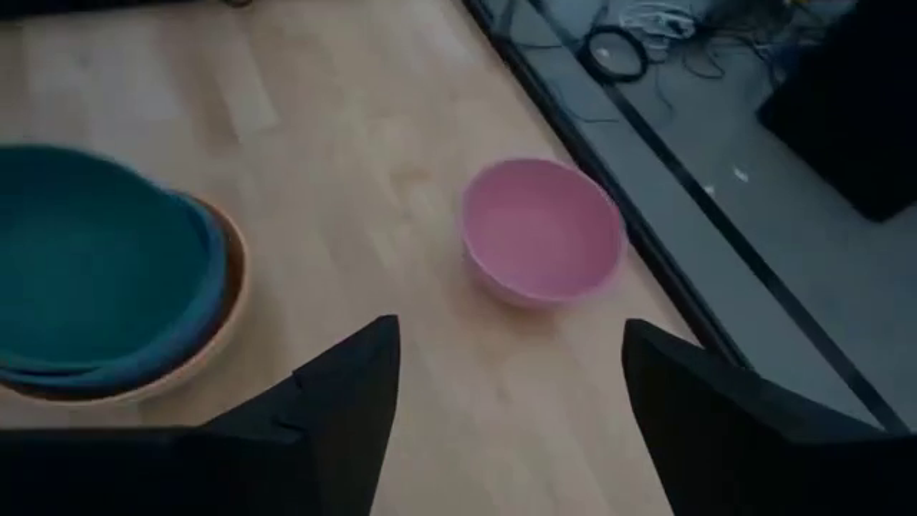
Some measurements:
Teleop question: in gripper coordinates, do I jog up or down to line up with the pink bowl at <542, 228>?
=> down
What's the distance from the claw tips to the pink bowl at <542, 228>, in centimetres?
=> 37.5 centimetres
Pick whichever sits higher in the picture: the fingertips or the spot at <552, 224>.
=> the spot at <552, 224>
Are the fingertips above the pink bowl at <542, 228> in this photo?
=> no
